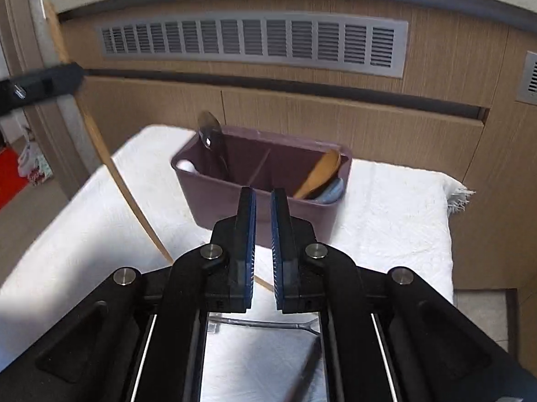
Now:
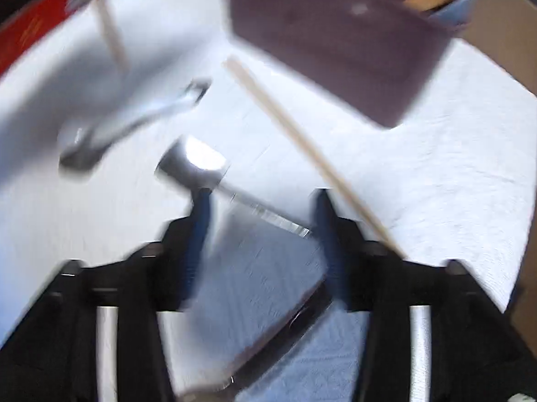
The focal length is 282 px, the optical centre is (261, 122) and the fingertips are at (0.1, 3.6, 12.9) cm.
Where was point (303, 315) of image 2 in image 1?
[304, 379]
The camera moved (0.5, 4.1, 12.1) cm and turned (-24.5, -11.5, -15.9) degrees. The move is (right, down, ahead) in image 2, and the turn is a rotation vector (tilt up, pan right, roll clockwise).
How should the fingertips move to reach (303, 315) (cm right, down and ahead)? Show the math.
In image 1: (304, 379)
Lens distortion: too large to triangulate
Depth ≈ 13.2 cm
Right of the camera ≈ 2.4 cm
Down from the camera ≈ 11.0 cm
Offset = (right, down, depth) - fingertips = (2.4, 11.0, 13.2) - (0.1, 3.6, 12.9) = (2.3, 7.4, 0.3) cm
Is that point where the fingertips would close? no
